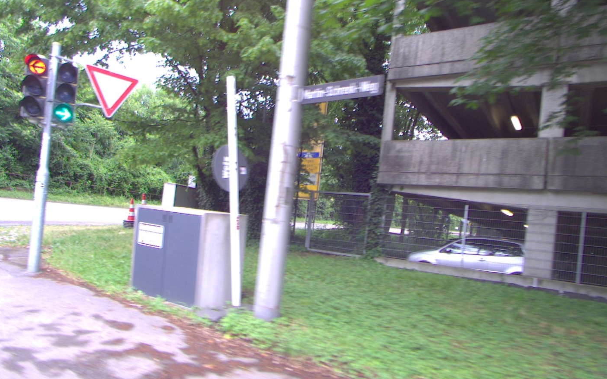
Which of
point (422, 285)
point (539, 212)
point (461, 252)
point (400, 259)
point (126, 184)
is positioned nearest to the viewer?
point (422, 285)

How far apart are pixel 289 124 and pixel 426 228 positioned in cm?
1170

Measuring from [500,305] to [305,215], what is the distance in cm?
718

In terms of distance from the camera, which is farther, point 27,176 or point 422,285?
point 27,176

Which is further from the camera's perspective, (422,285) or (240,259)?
(422,285)

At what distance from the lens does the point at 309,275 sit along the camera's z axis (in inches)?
340

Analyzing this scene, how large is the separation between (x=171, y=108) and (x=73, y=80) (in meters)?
4.17

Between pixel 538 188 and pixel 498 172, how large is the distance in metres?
0.97

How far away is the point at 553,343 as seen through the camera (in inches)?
199

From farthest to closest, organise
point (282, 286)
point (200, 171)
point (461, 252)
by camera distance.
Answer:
point (200, 171), point (461, 252), point (282, 286)

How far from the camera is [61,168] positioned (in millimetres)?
33023

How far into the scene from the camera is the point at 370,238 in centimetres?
1198

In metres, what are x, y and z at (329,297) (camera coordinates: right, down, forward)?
(0.40, 1.60, 6.44)

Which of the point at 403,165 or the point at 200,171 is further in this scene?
the point at 200,171

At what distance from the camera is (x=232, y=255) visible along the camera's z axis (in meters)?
5.84

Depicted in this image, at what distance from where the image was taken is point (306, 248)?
13.1 metres

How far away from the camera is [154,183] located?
39499mm

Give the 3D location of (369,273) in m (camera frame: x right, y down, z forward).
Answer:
(1.46, 1.80, 9.26)

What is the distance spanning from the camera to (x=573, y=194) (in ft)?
31.5

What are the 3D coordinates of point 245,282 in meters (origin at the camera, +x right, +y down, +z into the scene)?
(-1.00, 1.57, 7.33)

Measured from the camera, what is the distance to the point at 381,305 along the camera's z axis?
6081mm

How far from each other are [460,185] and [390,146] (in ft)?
7.46

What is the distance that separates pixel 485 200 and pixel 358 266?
3.55m
